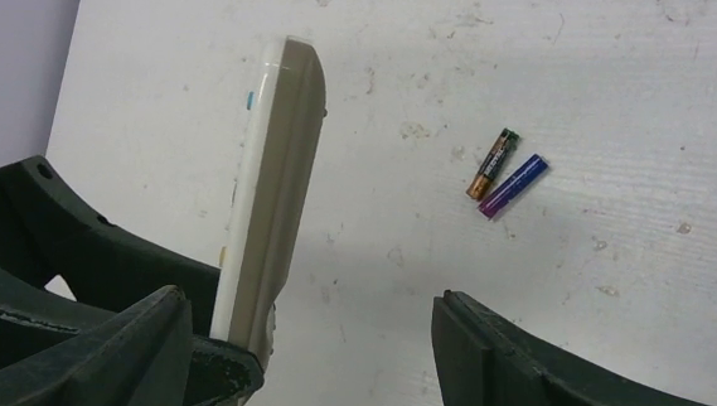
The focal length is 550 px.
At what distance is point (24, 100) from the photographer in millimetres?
598

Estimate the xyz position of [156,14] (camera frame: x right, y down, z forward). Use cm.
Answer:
(-19.6, -18.3, 52.8)

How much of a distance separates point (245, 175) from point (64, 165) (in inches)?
20.03

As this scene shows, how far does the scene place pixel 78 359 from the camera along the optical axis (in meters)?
0.087

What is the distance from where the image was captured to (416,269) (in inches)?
13.30

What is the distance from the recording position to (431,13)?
36.2 centimetres

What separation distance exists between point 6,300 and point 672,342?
0.275 meters

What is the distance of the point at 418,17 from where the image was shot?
1.204ft

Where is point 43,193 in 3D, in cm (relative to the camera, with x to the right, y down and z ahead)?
(-12.7, -0.4, 21.2)

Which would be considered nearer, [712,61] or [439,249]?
[712,61]

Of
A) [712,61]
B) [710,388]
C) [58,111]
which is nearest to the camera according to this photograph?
[710,388]

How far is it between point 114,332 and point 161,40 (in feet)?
1.552

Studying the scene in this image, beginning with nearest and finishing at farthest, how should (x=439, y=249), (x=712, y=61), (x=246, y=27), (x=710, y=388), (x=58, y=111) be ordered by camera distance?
(x=710, y=388) < (x=712, y=61) < (x=439, y=249) < (x=246, y=27) < (x=58, y=111)

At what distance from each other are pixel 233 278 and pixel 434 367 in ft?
0.613

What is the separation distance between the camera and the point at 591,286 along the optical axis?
0.284m

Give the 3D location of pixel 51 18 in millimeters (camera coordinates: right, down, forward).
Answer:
(-352, -211, 610)

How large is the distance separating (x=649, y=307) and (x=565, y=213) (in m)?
0.061

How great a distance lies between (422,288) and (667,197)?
13.7 centimetres

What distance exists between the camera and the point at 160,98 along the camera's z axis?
1.658 feet

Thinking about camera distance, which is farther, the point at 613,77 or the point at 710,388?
the point at 613,77

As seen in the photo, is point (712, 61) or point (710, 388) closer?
point (710, 388)

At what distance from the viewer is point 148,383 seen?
0.362 ft

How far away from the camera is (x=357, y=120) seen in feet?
1.248
